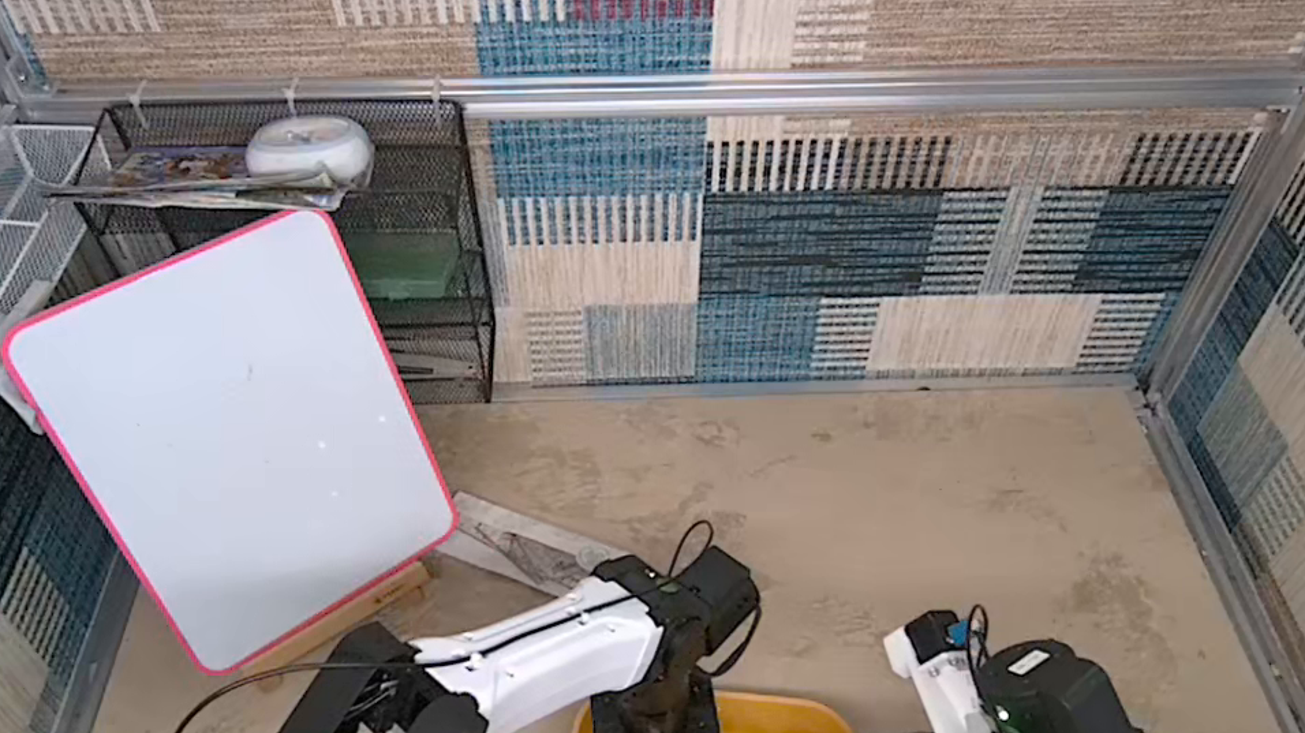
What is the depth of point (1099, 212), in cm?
109.3
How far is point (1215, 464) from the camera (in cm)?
116.9
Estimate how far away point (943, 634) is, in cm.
69.3
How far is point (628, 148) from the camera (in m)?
1.03
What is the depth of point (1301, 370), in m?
1.01
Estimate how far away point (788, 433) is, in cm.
120.1
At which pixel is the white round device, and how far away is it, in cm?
(336, 153), 89.5 cm
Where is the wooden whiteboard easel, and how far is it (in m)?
(417, 579), 1.007 m
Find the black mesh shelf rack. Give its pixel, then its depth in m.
(164, 193), 0.807 m
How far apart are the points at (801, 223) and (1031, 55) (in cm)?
26.6
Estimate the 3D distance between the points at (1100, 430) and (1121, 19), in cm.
45.9
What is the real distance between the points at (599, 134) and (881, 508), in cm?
49.2
